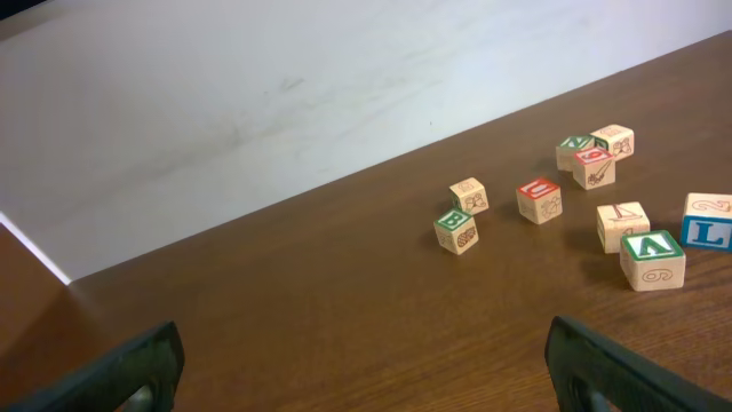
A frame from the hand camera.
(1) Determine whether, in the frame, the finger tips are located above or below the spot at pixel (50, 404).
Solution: above
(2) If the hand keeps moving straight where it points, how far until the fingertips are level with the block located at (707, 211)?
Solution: 173mm
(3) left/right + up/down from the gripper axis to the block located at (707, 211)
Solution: 252mm right, 50mm down
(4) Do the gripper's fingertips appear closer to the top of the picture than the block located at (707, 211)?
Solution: no
